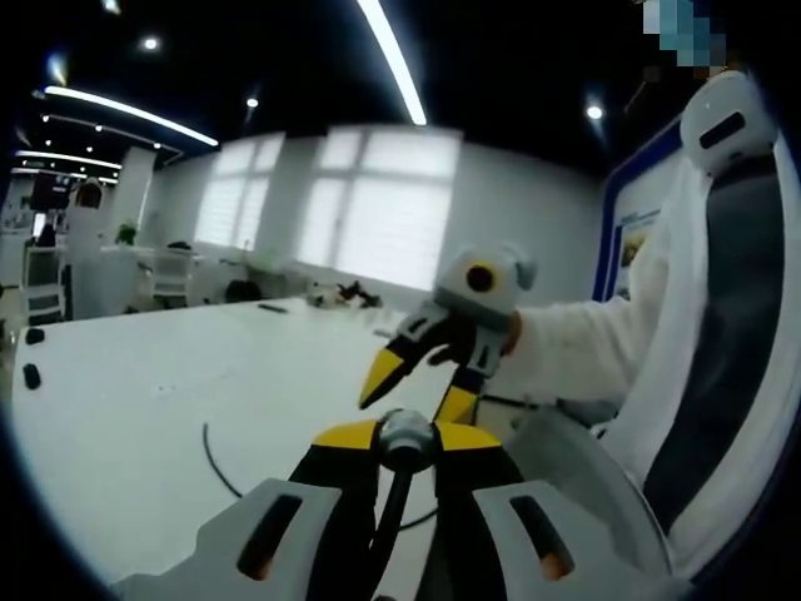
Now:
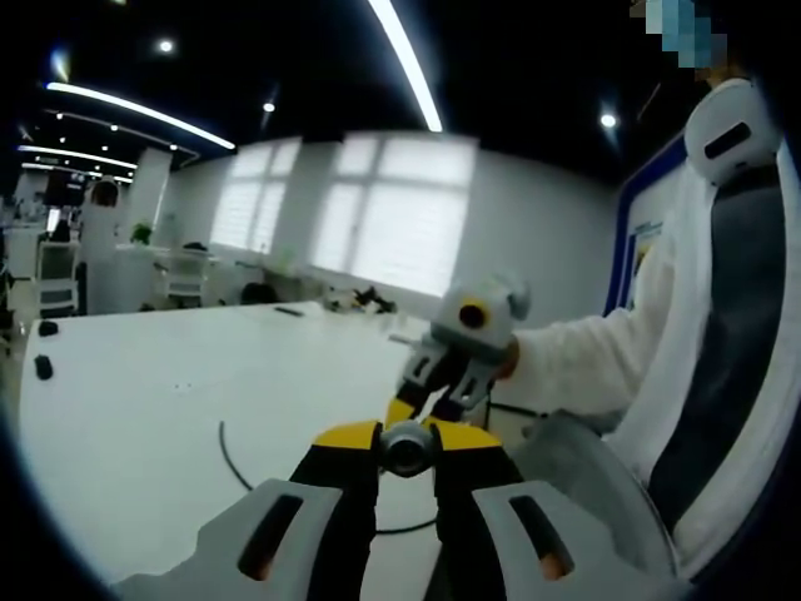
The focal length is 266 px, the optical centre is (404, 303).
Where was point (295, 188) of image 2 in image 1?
[279, 184]
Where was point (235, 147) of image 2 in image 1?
[219, 144]
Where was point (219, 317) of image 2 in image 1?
[204, 316]
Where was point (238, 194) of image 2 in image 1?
[222, 191]
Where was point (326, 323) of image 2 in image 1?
[310, 319]
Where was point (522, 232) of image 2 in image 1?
[507, 224]
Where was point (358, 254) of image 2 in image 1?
[342, 249]
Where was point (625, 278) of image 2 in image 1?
[611, 268]
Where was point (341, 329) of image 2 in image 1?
[325, 325]
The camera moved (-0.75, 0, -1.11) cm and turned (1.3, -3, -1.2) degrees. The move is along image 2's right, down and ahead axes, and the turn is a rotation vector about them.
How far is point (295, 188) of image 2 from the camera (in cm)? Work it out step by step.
Match in image 1: (279, 184)
Lens distortion: too large to triangulate
Estimated depth ~ 288.2 cm
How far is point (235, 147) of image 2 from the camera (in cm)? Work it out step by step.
Match in image 1: (219, 144)
Lens distortion: too large to triangulate
Estimated depth ~ 306.2 cm
